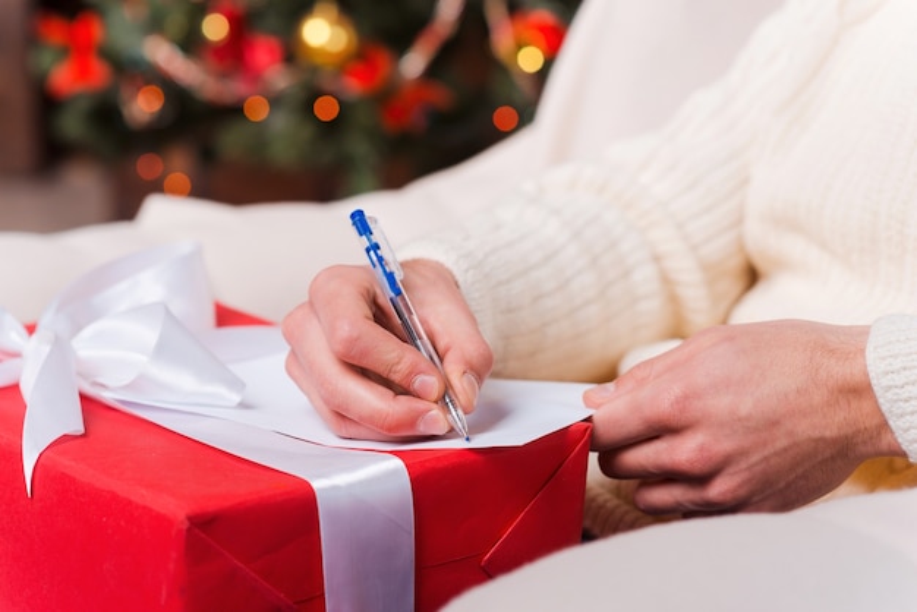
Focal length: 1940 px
Looking at the picture, what's the actual width of the blue pen? [centimeters] Write numbers in words.
Answer:
One centimetre.
how long is the blue pen
[centimeters] Write numbers in words.
Answer:
Fourteen centimetres.
Depth estimate for the blue pen, please. [centimeters] Write numbers in words.
Answer:
One hundred three centimetres.
